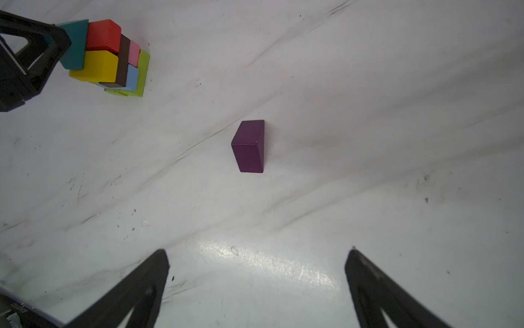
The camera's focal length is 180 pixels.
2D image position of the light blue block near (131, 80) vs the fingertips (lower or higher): Higher
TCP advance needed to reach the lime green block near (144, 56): 23.8 centimetres
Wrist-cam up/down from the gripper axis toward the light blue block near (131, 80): Up
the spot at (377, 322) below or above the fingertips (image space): Below
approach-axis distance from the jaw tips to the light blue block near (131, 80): 20.6 centimetres
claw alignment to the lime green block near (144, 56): 15.7 centimetres to the left / 8.7 centimetres up
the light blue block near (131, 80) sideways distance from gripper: 16.5 centimetres to the left
